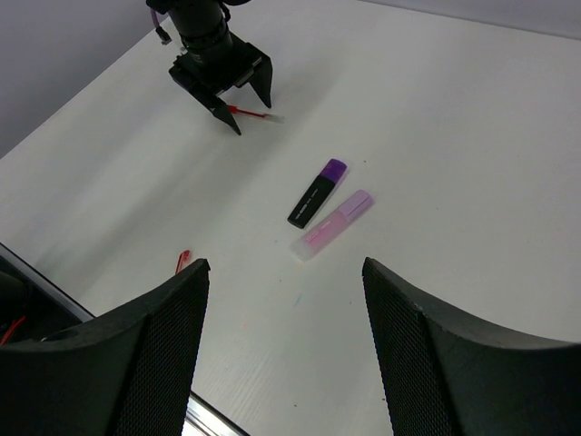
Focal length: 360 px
camera-to-marker distance: 41.9 centimetres
the marker_width: 2.6 centimetres
longest side of the marker: 11.5 centimetres
